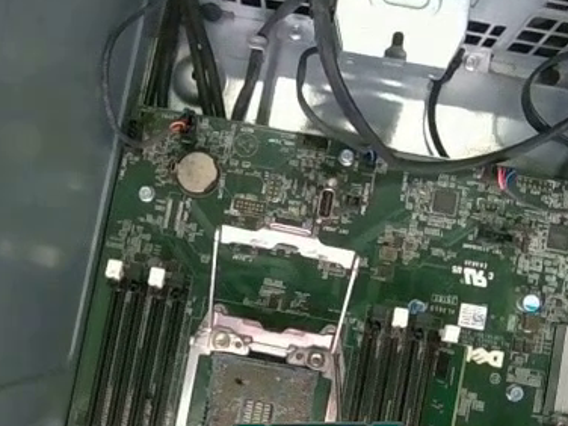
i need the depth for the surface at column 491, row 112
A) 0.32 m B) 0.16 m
A
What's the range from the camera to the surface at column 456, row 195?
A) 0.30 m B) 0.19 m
A
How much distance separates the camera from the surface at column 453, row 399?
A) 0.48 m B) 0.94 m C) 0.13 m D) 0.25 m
D
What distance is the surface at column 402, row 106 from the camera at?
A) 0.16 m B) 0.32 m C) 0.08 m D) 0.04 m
B
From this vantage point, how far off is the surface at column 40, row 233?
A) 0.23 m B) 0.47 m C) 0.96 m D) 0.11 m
A
